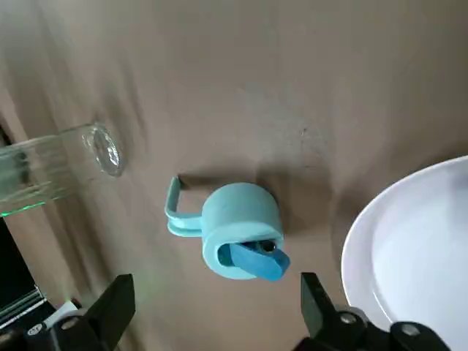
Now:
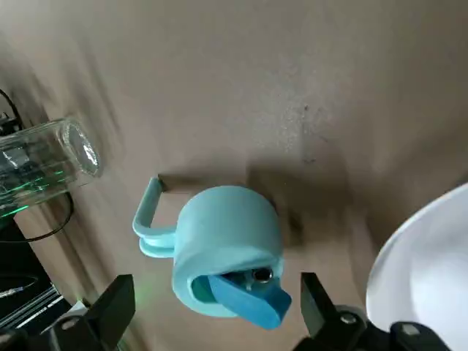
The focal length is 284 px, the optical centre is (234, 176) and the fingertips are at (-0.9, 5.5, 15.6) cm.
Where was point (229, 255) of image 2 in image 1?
[246, 229]
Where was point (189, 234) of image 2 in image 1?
[214, 215]
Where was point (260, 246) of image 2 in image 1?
[269, 224]
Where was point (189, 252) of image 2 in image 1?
[216, 227]
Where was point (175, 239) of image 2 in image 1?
[202, 221]
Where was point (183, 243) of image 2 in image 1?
[211, 222]
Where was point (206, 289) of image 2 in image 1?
[227, 256]
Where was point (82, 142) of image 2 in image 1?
[106, 144]
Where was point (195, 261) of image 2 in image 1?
[221, 233]
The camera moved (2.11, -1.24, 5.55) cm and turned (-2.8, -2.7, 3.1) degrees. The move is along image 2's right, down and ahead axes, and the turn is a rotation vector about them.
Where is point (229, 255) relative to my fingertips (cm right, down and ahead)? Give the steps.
Same point in image 1: (246, 229)
Lens distortion: small
With the camera's turn undone = (246, 229) rotated by (2.8, 2.7, -3.1) degrees = (262, 214)
Shift in y = 214 - 255 = -41 px
Pixels from centre = 214 - 176 = 38 px
Depth = (focal length · move down - pixels from centre · move ahead) / shift = (284 · (-1.24) - 38 · 5.55) / (-41) = (-352.16 - 210.9) / (-41) = -563.06 / (-41) = 13.7 cm
Right of the camera = (x - centre x) · depth / focal length = (229 - 234) · 13.7 / 284 = -0.2 cm
Down from the camera = (y - centre y) · depth / focal length = (255 - 176) · 13.7 / 284 = 3.8 cm
Offset = (right, down, depth) - fingertips = (-0.2, 3.8, 13.7) - (-0.9, 5.5, 15.6) = (0.7, -1.7, -1.9) cm
Between the fingers? no
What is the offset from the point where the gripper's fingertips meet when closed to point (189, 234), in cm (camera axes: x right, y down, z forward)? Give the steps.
Same point in image 1: (214, 215)
Lens distortion: small
With the camera's turn undone = (214, 215) rotated by (2.8, 2.7, -3.1) degrees = (229, 202)
Shift in x = 229 - 189 = 40 px
Pixels from centre = 229 - 234 = -5 px
Depth = (focal length · move right - pixels from centre · move ahead) / shift = (284 · 2.11 - (-5) · 5.55) / 40 = (599.24 - (-27.75)) / 40 = 626.99 / 40 = 15.7 cm
Right of the camera = (x - centre x) · depth / focal length = (189 - 234) · 15.7 / 284 = -2.5 cm
Down from the camera = (y - centre y) · depth / focal length = (234 - 176) · 15.7 / 284 = 3.2 cm
Offset = (right, down, depth) - fingertips = (-2.5, 3.2, 15.7) - (-0.9, 5.5, 15.6) = (-1.6, -2.3, 0.1) cm
Between the fingers? no
